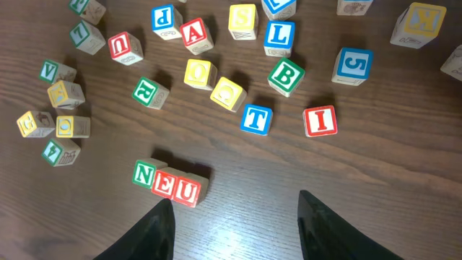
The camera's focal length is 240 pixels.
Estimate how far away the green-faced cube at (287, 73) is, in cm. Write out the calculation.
Physical size: about 3.3 cm
Edges: (276, 89), (295, 64)
Size in pixels = sqrt((295 - 276)^2 + (89 - 64)^2) = 31 px
Distance = focal length * physical size / size in pixels = 240 * 3.3 / 31 = 25.5 cm
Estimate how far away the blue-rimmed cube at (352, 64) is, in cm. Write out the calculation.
Physical size: about 3.7 cm
Edges: (349, 84), (355, 48)
Size in pixels = sqrt((355 - 349)^2 + (84 - 48)^2) = 36 px
Distance = focal length * physical size / size in pixels = 240 * 3.7 / 36 = 24.7 cm
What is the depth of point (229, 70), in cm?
30.0
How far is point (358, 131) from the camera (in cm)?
26.1
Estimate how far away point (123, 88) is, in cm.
33.8
